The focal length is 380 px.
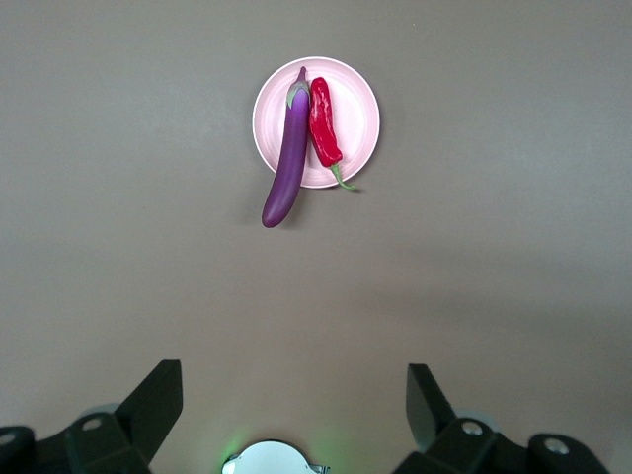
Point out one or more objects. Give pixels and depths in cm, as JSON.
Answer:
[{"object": "pink plate", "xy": [357, 108], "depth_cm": 60.3}]

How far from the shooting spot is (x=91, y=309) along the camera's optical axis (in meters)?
0.685

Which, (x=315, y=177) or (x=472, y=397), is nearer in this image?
(x=315, y=177)

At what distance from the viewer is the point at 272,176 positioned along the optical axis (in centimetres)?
63.4

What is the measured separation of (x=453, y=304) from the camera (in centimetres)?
66.0

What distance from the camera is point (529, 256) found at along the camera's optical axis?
2.103 ft

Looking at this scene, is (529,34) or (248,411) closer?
(529,34)

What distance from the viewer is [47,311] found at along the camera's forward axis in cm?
68.8

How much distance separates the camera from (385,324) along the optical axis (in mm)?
670

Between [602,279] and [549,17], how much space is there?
0.432 meters

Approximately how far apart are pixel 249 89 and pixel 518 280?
0.551 metres

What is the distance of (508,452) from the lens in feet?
0.333

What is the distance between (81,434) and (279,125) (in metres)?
0.566

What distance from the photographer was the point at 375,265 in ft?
2.141

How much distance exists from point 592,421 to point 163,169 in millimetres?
877

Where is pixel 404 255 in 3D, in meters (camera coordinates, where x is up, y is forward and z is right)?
(-0.024, 0.648, 0.144)

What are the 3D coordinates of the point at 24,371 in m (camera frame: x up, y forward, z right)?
(-0.244, 0.710, -0.551)

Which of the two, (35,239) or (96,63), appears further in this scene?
(35,239)
